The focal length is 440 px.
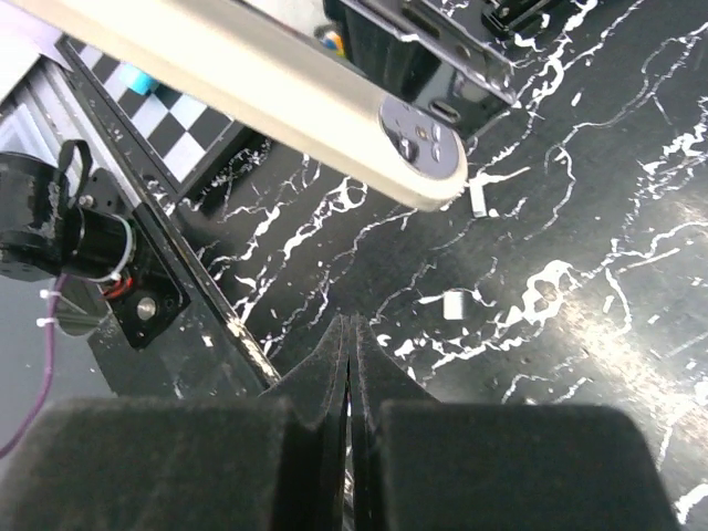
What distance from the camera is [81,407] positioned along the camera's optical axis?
33 millimetres

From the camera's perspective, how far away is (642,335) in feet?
0.825

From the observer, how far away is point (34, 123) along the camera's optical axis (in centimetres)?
52.5

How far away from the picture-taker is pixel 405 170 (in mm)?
105

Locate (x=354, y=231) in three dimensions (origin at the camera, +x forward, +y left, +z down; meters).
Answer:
(0.334, 0.000, -0.029)

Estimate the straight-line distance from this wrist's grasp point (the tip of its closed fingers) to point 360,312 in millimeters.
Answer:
170

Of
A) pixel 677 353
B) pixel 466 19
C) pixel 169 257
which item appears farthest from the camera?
pixel 169 257

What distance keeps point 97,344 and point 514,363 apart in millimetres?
371

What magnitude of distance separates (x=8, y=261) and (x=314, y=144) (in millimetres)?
311

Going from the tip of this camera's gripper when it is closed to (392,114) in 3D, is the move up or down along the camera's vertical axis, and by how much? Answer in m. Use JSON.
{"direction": "up", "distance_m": 0.058}

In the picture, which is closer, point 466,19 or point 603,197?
point 603,197

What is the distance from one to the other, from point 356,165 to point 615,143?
0.823 feet

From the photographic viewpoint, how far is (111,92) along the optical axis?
448 mm

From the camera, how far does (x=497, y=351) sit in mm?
279

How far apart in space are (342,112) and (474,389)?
228 mm

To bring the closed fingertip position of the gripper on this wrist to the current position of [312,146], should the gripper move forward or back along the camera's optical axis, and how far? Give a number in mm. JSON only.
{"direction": "back", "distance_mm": 50}

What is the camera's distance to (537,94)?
30.4 centimetres

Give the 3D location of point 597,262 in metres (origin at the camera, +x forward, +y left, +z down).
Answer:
(0.268, -0.151, -0.004)

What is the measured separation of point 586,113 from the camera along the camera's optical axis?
0.289m

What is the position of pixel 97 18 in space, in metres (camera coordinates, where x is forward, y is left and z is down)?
(0.079, 0.047, -0.046)

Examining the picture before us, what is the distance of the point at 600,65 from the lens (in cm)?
29.3

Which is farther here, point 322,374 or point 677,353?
point 677,353

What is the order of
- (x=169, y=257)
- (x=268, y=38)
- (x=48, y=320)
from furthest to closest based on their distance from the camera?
(x=48, y=320) > (x=169, y=257) > (x=268, y=38)

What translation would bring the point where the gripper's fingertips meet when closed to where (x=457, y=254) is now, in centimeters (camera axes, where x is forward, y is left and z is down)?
(15.2, -7.3, -3.0)

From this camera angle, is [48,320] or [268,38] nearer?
[268,38]

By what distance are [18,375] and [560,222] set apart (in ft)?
1.724

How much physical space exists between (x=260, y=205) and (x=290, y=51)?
28.7 cm
